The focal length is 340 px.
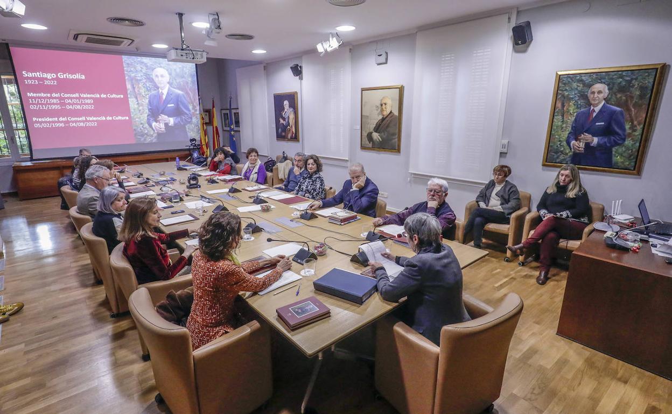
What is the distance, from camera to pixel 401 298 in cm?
185

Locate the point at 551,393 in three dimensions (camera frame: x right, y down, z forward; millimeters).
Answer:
(1367, 1183, 2129)

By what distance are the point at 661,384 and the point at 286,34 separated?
576cm

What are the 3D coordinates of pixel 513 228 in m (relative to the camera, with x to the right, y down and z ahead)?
(2.10, 0.26, 3.98)

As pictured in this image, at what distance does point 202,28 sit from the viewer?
4.88 m

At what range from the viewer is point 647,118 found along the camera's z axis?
330cm

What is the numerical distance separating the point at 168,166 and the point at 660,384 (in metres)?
7.51

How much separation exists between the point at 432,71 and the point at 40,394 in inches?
210

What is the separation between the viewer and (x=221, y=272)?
5.59 ft

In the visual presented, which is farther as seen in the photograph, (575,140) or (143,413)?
(575,140)

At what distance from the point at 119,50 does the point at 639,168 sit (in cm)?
885

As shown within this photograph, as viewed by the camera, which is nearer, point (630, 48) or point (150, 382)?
point (150, 382)

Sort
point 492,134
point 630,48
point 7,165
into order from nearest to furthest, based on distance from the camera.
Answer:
point 630,48, point 492,134, point 7,165

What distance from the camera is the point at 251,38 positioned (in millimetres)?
5547

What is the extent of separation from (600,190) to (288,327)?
3872mm

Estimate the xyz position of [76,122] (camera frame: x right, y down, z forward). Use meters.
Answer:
(-5.70, -1.85, 7.37)

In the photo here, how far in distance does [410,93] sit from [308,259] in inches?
155

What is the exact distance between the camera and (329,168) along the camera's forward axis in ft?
22.9

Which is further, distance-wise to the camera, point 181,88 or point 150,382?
point 181,88

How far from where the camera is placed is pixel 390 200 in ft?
19.6

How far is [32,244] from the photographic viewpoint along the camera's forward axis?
4.57 metres

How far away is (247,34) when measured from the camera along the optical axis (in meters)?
5.23

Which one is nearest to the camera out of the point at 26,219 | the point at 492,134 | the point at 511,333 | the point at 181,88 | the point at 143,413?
the point at 511,333
